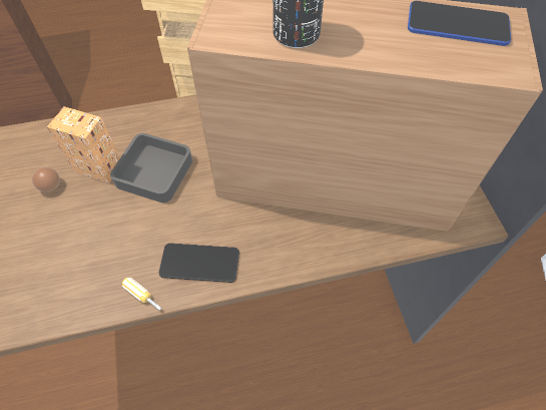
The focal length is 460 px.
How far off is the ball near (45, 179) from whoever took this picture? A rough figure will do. 103cm.
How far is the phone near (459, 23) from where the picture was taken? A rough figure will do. 72cm.
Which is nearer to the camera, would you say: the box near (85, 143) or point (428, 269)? The box near (85, 143).
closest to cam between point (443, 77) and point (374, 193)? Point (443, 77).
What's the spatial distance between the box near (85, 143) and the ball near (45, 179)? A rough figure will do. 15cm.
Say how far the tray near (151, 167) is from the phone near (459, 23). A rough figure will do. 73cm.
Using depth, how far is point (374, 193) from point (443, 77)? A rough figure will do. 32cm.
